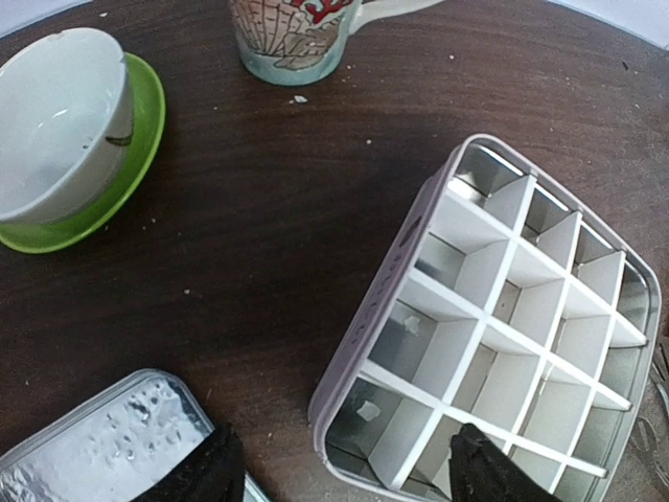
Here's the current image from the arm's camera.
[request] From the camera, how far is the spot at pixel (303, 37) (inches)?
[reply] 6.7 inches.
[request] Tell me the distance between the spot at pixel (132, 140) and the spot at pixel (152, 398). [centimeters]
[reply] 14.8 centimeters.
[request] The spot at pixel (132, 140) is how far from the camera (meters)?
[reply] 0.174 meters.
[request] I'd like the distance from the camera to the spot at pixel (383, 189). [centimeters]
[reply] 21.4 centimeters.
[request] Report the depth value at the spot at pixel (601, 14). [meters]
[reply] 0.351 meters.
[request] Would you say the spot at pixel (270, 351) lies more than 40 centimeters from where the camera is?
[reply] No.
